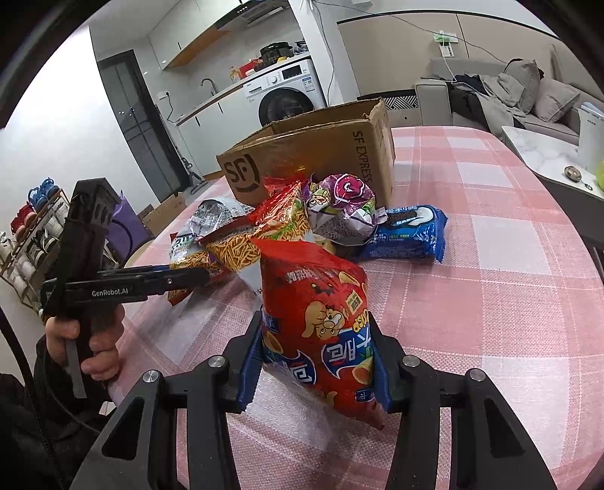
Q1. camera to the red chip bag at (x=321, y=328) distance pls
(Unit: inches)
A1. 3.3 inches

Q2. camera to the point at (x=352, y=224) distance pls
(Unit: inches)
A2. 7.4 inches

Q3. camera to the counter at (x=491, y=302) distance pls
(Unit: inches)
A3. 5.8 inches

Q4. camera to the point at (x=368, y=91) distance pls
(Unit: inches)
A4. 74.3 inches

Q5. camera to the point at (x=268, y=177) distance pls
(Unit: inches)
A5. 10.5 inches

